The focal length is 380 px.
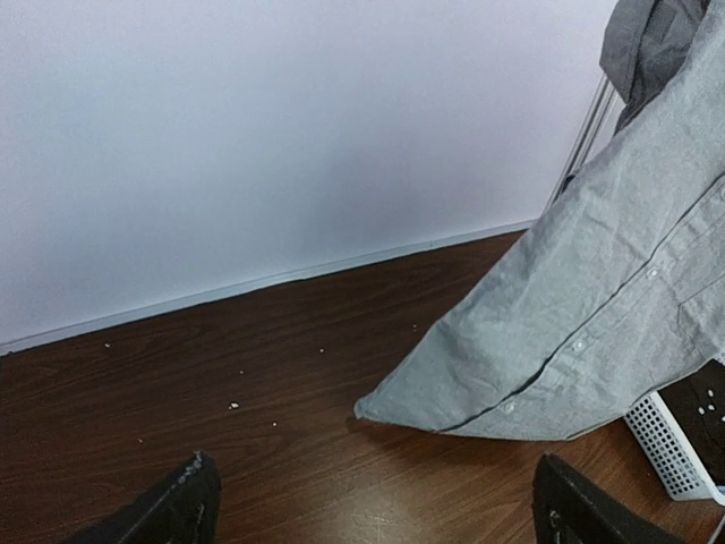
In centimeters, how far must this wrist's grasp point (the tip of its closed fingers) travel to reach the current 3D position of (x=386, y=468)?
34.8

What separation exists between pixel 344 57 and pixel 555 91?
429 mm

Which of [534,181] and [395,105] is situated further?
[534,181]

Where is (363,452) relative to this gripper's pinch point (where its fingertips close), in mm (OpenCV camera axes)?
(-11, 143, 319)

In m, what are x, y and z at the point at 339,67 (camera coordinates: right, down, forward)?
(-0.040, -0.266, 0.418)

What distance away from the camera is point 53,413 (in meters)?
0.357

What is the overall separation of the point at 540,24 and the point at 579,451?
2.137 feet

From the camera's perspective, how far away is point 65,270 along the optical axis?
16.08 inches

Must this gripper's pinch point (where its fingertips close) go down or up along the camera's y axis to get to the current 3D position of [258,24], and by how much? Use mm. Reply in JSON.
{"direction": "up", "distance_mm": 335}

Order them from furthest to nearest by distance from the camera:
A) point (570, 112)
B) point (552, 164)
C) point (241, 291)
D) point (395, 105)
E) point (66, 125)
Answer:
point (552, 164) → point (570, 112) → point (241, 291) → point (395, 105) → point (66, 125)

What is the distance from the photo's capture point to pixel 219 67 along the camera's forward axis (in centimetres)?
35.2

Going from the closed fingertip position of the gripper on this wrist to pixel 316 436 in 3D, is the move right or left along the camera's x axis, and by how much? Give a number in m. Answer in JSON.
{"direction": "left", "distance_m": 0.066}

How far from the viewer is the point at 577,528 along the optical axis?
0.216 ft

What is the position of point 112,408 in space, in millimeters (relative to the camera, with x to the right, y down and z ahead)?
(-325, 157, 386)

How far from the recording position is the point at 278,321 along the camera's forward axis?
20.83 inches

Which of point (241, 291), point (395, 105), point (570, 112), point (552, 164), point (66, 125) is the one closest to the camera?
point (66, 125)

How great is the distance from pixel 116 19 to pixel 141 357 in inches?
16.26

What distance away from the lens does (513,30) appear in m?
0.471

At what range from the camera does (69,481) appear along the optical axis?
0.307 m

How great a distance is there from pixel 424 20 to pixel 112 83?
383mm

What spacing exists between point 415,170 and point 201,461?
569 mm

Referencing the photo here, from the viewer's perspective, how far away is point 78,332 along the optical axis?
451 millimetres

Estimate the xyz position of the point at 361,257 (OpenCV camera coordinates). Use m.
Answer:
(-0.017, -0.044, 0.651)

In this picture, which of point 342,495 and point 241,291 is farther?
point 241,291

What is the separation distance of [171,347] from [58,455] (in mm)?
218

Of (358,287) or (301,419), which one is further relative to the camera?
(358,287)

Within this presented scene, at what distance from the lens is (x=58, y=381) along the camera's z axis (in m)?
0.389
